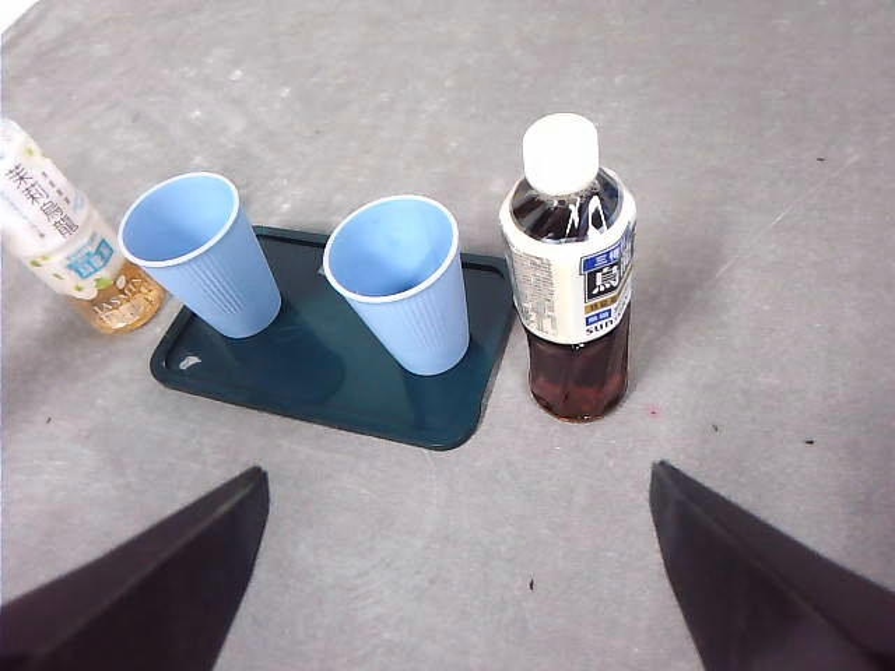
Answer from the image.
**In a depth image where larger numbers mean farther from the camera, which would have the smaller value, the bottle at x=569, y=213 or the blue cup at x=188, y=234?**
the bottle

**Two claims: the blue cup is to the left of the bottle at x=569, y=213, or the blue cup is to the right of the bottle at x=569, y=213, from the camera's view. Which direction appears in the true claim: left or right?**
left

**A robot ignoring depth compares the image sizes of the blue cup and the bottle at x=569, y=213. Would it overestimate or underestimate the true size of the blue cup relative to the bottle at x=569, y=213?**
underestimate

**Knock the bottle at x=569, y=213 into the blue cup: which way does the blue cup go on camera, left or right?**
left

